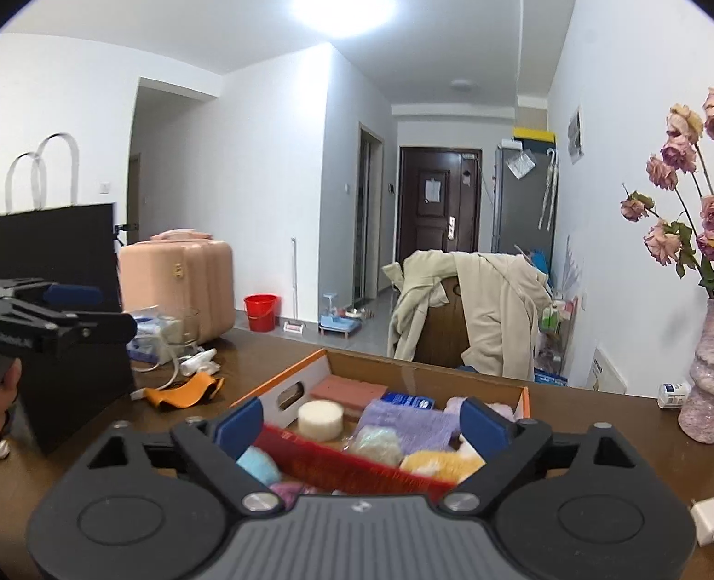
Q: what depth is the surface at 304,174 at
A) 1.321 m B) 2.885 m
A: B)
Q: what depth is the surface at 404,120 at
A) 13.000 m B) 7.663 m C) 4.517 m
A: C)
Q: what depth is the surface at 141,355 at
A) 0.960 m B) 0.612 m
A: B)
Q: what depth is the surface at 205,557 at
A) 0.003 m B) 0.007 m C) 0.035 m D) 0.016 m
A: C)
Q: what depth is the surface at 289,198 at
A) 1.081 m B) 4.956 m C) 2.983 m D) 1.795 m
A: C)
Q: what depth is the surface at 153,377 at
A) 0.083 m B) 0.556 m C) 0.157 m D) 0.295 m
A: B)
